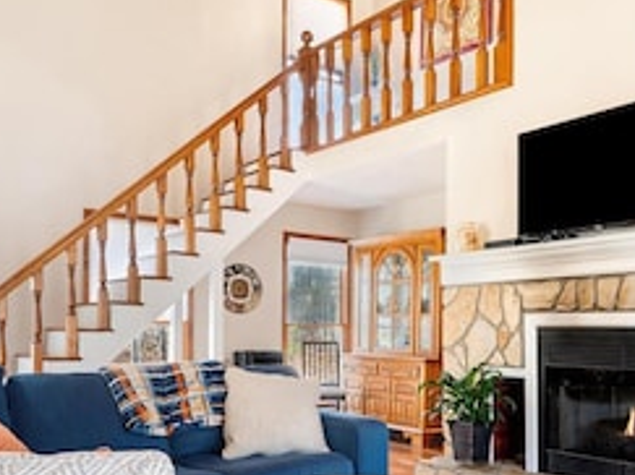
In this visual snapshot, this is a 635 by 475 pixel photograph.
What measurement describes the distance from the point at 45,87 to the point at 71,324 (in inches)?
75.6

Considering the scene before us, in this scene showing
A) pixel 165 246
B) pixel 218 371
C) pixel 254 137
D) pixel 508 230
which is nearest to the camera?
pixel 218 371

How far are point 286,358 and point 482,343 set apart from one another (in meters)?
2.87

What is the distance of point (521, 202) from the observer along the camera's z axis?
14.1ft

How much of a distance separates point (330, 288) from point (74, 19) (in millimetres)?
3203

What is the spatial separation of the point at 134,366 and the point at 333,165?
294cm

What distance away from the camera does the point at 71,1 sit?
5.97 m

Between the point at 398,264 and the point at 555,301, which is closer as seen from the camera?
the point at 555,301

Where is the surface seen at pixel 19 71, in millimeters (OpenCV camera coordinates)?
(-2082, -1129, 5708)

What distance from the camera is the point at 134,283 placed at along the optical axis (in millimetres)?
5042

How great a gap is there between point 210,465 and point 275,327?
3.83 metres

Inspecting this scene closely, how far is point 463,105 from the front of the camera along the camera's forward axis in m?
4.95

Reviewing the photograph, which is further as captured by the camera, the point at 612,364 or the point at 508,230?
the point at 508,230

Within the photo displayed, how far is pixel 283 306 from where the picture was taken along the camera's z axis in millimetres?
7080

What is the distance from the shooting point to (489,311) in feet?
14.8

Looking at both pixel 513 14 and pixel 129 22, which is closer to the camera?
pixel 513 14

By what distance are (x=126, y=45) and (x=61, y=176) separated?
1181 mm

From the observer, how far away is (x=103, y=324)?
4.89m

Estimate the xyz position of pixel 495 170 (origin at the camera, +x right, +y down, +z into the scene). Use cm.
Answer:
(112, -39, 464)

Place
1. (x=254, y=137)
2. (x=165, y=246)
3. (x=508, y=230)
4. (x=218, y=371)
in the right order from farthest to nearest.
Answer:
(x=254, y=137)
(x=165, y=246)
(x=508, y=230)
(x=218, y=371)

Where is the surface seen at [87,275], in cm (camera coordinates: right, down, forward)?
(-150, 28, 509)

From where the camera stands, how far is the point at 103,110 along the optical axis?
6.03 m

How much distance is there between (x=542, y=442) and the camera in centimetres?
405
